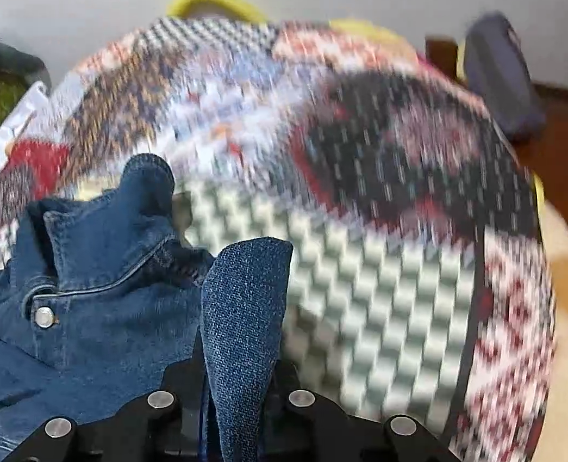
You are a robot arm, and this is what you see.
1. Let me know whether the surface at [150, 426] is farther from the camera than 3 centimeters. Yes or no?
Yes.
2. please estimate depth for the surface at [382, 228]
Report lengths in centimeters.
Looks like 24.7 centimeters.
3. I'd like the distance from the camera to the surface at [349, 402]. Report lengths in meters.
0.181 meters, roughly.
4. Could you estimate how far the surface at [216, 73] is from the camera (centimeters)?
Maybe 42.1 centimeters.
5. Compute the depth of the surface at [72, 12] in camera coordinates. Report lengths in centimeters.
Estimated at 98.2 centimeters.
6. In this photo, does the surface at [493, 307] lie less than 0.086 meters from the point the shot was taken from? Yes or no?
No.
